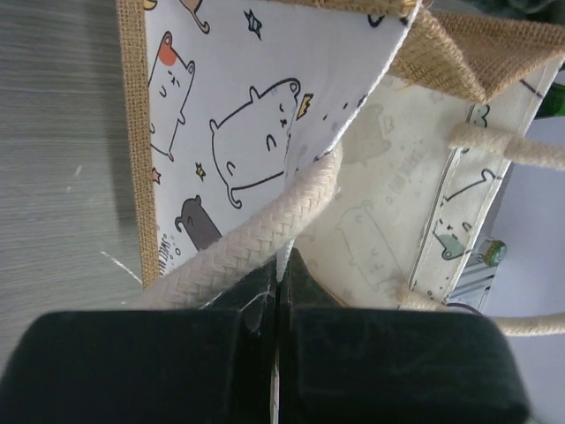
Input: I need to know: is pixel (366, 223) nearer the camera than pixel (268, 295) is? (Y/N)
Output: N.
Input: What's the 3D distance pixel (539, 262) to pixel (38, 129) in inches?
Output: 32.6 inches.
Input: Which is at less depth: pixel (131, 230) or pixel (428, 210)?
Output: Pixel (428, 210).
